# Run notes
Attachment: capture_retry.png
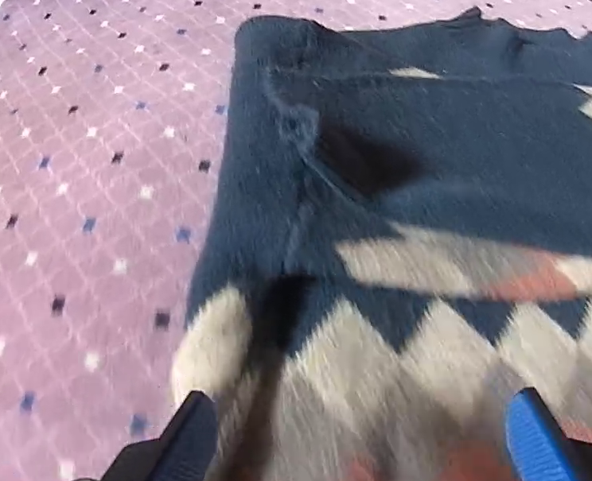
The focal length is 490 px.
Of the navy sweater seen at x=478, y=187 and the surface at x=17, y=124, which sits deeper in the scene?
The surface at x=17, y=124.
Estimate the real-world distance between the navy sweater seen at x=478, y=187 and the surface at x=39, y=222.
227 mm.
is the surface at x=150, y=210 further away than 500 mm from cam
No.
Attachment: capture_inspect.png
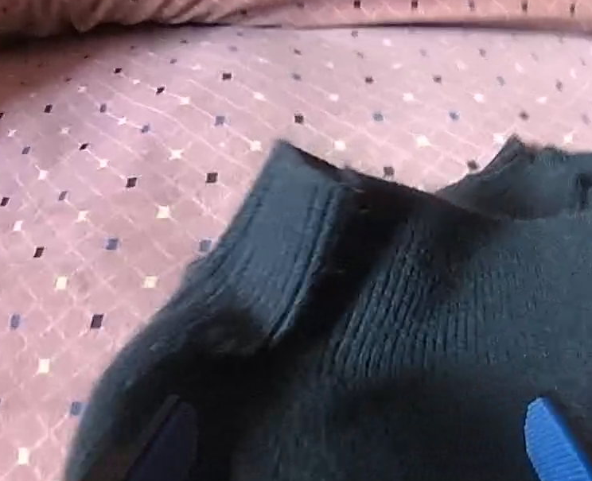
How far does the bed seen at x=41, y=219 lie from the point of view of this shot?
283 mm.
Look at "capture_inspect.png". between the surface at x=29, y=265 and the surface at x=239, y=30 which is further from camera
The surface at x=239, y=30.
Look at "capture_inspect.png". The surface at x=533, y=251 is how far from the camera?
197 mm.
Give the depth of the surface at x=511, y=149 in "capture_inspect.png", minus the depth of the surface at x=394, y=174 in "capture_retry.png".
44 mm.
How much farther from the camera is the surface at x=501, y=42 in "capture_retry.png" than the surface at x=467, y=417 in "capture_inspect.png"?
179 mm.
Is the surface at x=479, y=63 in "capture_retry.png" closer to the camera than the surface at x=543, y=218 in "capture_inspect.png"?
No.
